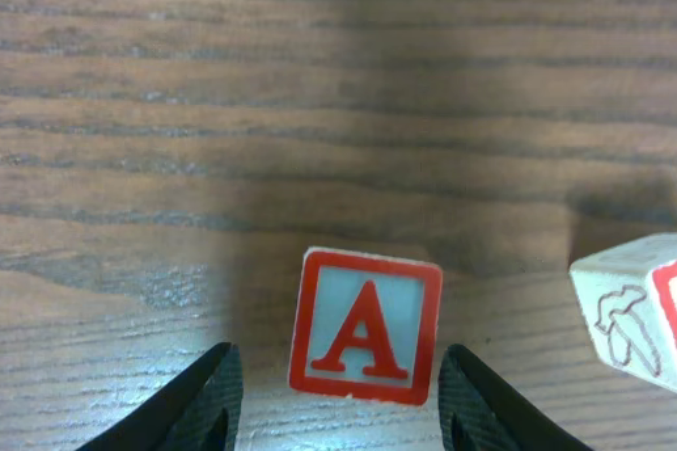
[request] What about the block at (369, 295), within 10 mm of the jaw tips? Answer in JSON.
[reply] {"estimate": false}
